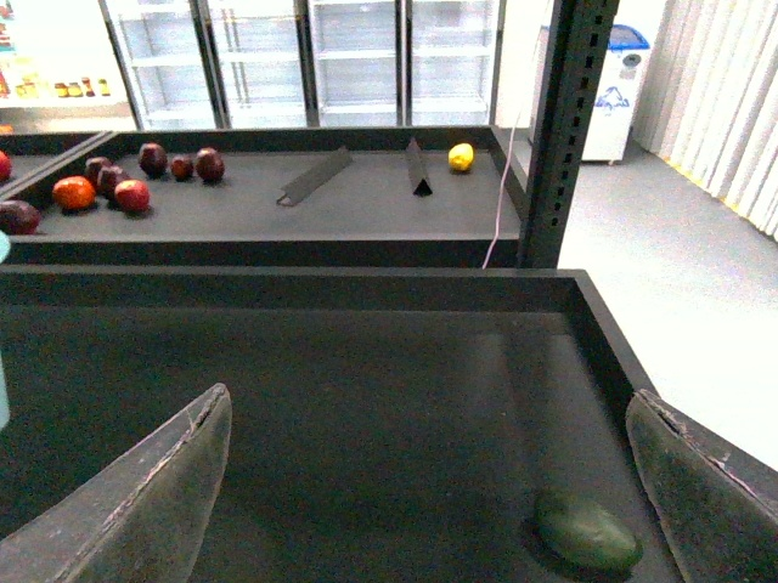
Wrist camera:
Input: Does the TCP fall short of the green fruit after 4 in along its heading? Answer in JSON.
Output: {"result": true}
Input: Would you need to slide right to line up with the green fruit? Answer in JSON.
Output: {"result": true}
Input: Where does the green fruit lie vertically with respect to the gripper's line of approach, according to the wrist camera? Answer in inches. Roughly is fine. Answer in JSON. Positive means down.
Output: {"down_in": 13}
